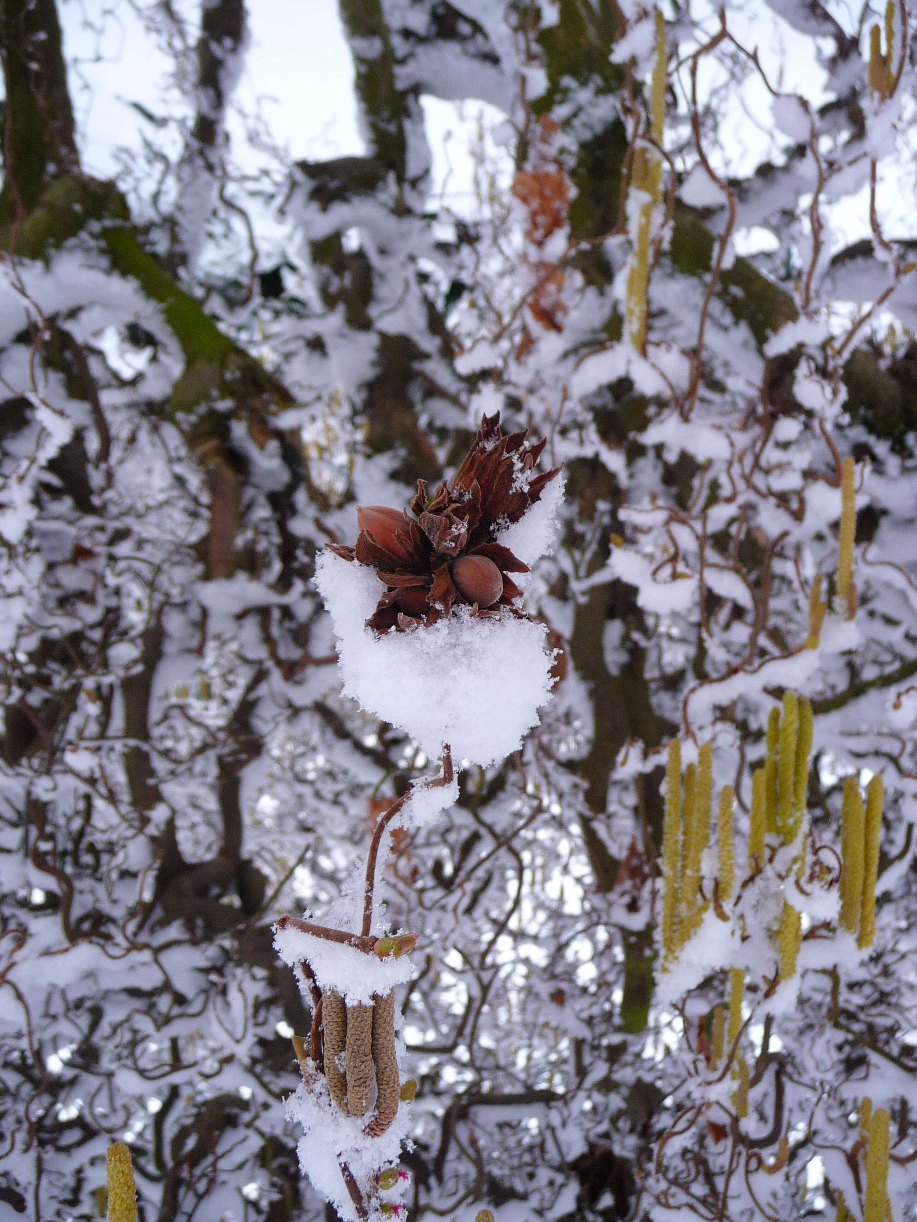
Prompt: Range to the hanging catkin near <672, 848>? (Unit: cm) Round it. Return JSON.
Response: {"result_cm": 35}

Prompt: How far is the surface at <847, 942> from where the picture was taken? (Unit: cm) Round it. Return JSON.
Response: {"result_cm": 35}

Prompt: I'd like the distance from the camera to the brown catkin near <871, 860>. (Unit: cm) Round it. Return JSON.
Response: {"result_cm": 35}

Prompt: How much more distant from the viewpoint is the surface at <861, 919> than the surface at <481, 713>? (Unit: cm) Round it. Return JSON.
Response: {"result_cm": 17}

Prompt: How far away from the viewer does the surface at <768, 793> sit? (Unit: cm) Round it. Return JSON.
Response: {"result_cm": 35}

Prompt: What's the 3D distance the brown catkin near <871, 860> to the hanging catkin near <672, 848>? (Unit: cm) Round it. Return JSON.
Response: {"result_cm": 8}

Prompt: What's the distance between the surface at <768, 793> and the surface at <847, 942>? (Unit: cm) Round it. Return JSON.
Response: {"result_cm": 7}

